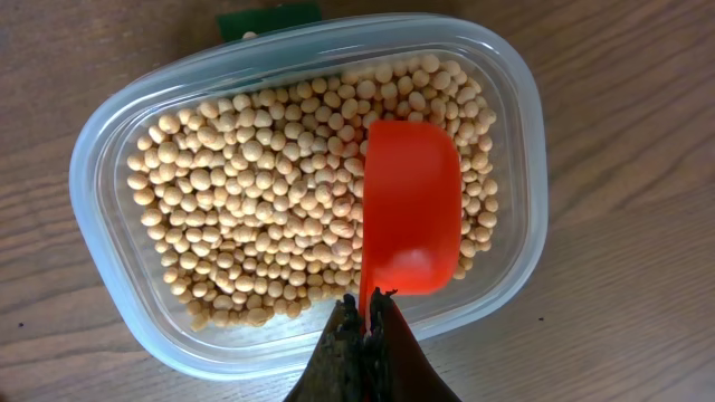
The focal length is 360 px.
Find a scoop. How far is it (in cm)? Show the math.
Position in the image: (413, 174)
Edges: (409, 294), (415, 121)
Apparent size = √((415 - 409)² + (294 - 121)²) = 173 px
Actual size ≈ 5.4 cm
Depth = focal length · actual size / apparent size = 360 · 5.4 / 173 = 11.2 cm
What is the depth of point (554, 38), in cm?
19.3
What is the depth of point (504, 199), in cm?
14.8
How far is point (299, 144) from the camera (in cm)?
13.7
